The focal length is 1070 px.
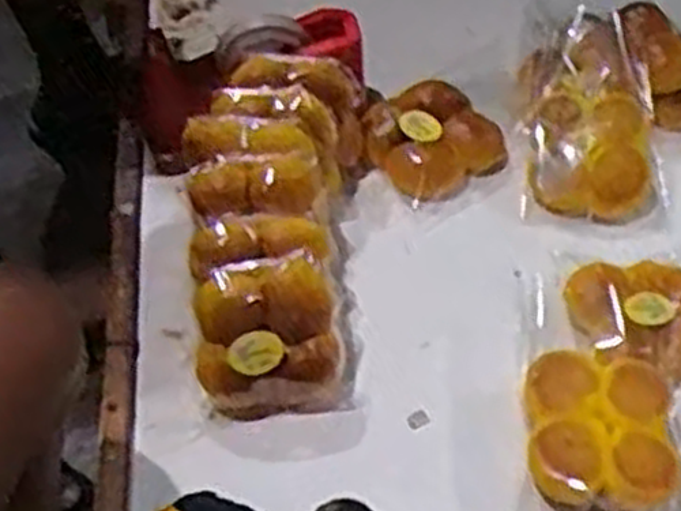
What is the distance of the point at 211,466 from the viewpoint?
762mm

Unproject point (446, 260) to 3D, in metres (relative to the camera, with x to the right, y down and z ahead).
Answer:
(0.090, 0.005, 0.914)

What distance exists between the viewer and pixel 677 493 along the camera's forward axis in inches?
28.84

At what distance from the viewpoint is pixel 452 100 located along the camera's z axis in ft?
3.191

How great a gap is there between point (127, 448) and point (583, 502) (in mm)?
329

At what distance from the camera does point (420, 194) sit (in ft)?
3.122

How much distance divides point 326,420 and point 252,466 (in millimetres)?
71

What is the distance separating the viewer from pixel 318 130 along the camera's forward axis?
86.7 centimetres

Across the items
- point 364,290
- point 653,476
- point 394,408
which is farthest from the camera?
point 364,290

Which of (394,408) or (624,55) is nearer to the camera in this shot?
(394,408)

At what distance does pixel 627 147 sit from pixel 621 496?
321 mm

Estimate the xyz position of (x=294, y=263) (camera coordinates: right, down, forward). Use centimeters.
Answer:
(-3.4, 0.6, 79.2)

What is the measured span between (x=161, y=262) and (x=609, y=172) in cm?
38.9

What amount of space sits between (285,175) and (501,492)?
0.297 metres

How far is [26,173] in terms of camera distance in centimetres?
137.9

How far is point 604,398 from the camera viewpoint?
2.504ft

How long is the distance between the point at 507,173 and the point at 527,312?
0.157 meters

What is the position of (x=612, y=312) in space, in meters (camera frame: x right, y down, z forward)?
(0.212, 0.044, 0.835)

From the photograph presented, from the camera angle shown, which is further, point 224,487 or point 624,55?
point 624,55

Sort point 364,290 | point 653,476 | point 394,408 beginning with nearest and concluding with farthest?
1. point 653,476
2. point 394,408
3. point 364,290

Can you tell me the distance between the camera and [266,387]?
79.1 centimetres

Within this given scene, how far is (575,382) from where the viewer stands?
0.778 meters

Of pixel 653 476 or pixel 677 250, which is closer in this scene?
pixel 653 476
